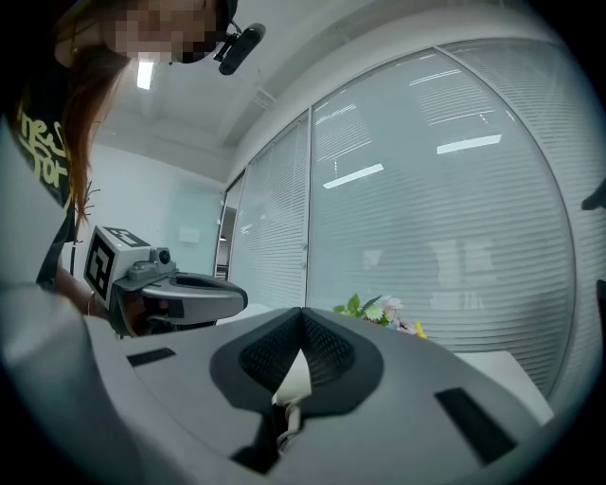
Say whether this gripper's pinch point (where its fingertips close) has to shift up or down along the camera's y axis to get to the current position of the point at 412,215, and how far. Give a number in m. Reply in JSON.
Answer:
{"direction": "up", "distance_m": 0.133}

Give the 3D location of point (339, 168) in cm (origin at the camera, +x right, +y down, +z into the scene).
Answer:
(18.7, -36.4, 68.2)

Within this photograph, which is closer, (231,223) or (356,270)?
(356,270)

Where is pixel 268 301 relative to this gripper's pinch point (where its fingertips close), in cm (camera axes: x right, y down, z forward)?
(-22.0, 35.8, 75.6)

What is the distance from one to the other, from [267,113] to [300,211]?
85.86 inches

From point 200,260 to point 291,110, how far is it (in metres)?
2.39

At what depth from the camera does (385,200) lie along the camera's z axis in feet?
1.64

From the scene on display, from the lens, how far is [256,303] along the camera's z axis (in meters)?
0.92

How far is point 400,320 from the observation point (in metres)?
0.23

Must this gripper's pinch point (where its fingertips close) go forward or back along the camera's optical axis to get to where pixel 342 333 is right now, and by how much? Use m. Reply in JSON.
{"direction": "back", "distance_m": 0.041}

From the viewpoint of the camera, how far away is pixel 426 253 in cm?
37.6

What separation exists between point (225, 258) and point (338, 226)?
7.039 feet

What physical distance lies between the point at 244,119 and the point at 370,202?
288.2cm

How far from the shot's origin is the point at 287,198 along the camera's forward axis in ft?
3.09

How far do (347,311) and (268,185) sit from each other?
1159 mm

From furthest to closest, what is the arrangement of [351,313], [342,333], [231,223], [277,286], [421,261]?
[231,223] → [277,286] → [421,261] → [351,313] → [342,333]

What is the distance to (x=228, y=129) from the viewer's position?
2135 mm

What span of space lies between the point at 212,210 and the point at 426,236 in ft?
8.91

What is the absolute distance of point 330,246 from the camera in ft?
2.10

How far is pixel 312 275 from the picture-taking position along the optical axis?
0.68 meters

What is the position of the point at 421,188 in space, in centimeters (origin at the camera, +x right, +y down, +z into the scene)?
(42.6, -18.1, 40.8)

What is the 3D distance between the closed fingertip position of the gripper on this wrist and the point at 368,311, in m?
0.23

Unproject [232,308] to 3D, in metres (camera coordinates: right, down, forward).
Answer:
(-0.069, 0.069, 0.122)

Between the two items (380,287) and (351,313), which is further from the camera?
(380,287)

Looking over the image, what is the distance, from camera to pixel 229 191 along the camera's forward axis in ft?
7.83

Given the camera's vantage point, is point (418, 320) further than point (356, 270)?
No

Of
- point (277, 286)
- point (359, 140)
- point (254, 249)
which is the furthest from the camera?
point (254, 249)
